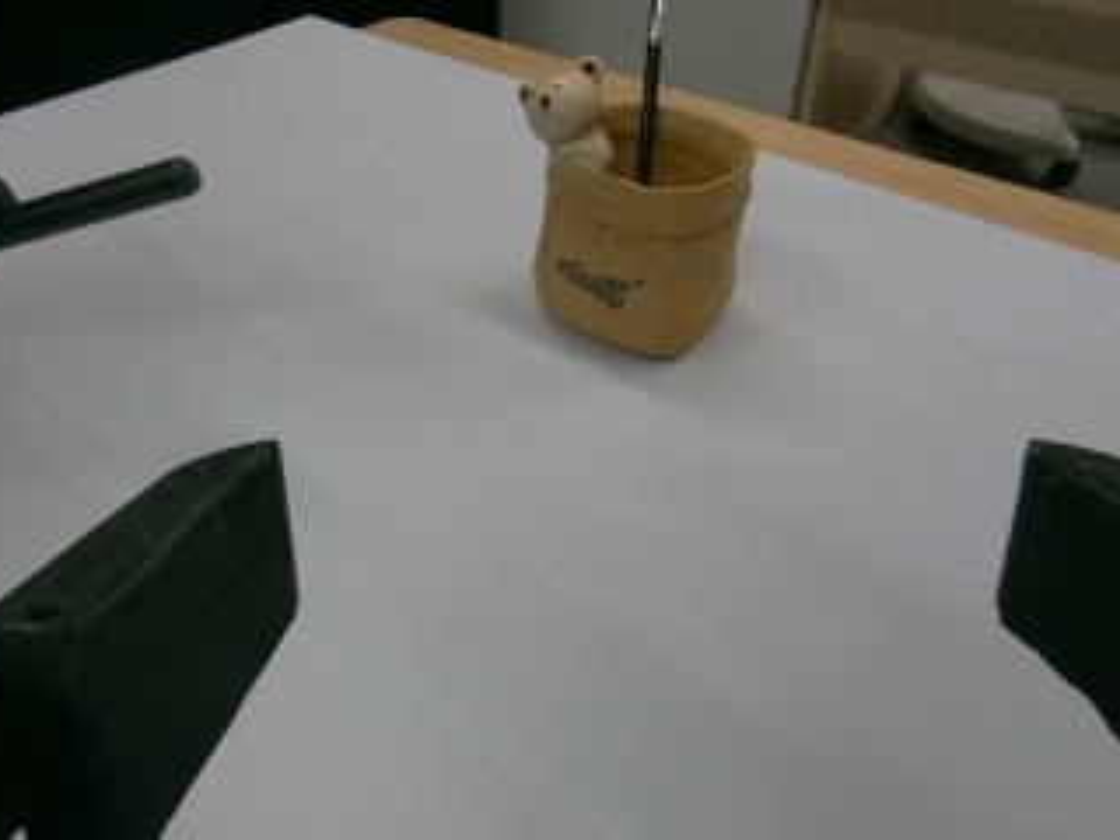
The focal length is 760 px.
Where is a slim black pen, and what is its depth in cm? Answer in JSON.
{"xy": [645, 134], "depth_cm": 30.1}
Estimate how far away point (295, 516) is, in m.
0.255
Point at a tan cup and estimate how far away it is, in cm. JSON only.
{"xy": [635, 250], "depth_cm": 27.6}
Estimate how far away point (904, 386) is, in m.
0.301
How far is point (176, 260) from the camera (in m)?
0.366
